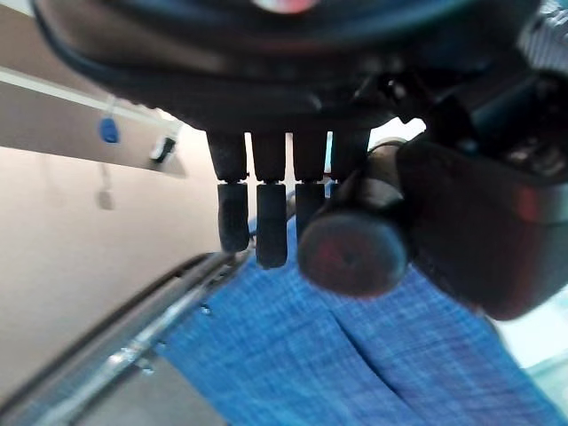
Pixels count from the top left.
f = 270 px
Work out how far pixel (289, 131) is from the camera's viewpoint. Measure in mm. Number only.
89

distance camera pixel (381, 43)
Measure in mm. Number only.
49

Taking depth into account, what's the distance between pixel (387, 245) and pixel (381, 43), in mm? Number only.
53

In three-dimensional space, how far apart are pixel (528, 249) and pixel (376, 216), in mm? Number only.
37

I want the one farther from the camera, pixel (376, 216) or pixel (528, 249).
pixel (376, 216)

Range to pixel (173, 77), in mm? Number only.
57

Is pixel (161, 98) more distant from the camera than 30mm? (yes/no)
Yes.

